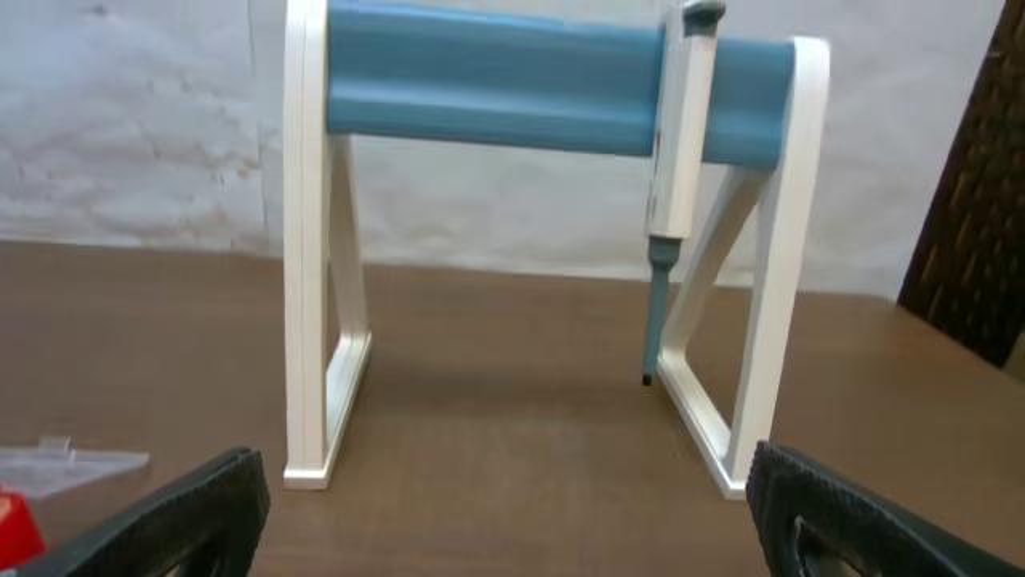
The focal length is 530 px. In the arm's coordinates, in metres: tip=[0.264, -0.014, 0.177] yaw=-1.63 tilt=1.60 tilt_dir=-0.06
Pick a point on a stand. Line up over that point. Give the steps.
Stand: pixel (498, 80)
Where the gripper would land: below the image
Gap right in the image ≈ -0.015 m
Gap up in the image ≈ 0.240 m
Image right, in the arm's axes = (cos(yaw), sin(yaw)) = (cos(-1.63), sin(-1.63)) = (-0.059, -0.998)
Image up, in the arm's axes = (-sin(yaw), cos(yaw)) = (0.998, -0.059)
Move = gap right × image right + gap up × image up = -0.015 × (-0.059, -0.998) + 0.240 × (0.998, -0.059) = (0.240, 0.001) m
Goal = tip + move = (0.264, -0.014) + (0.240, 0.001) = (0.504, -0.013) m
Distance to move = √(0.240² + 0.001²) = 0.240 m
Lined up already (within 0.02 m)? 0.240 ≥ 0.02, so no
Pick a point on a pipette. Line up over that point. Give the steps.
Pipette: pixel (673, 178)
Where the gripper would land: below the image
Gap right in the image ≈ 0.084 m
Gap up in the image ≈ 0.206 m
Image right, in the arm's axes = (cos(yaw), sin(yaw)) = (cos(-1.63), sin(-1.63)) = (-0.059, -0.998)
Image up, in the arm's axes = (-sin(yaw), cos(yaw)) = (0.998, -0.059)
Move = gap right × image right + gap up × image up = 0.084 × (-0.059, -0.998) + 0.206 × (0.998, -0.059) = (0.201, -0.096) m
Goal = tip + move = (0.264, -0.014) + (0.201, -0.096) = (0.465, -0.110) m
Distance to move = √(0.201² + (-0.096)²) = 0.223 m
Lined up already (within 0.02 m)? 0.223 ≥ 0.02, so no
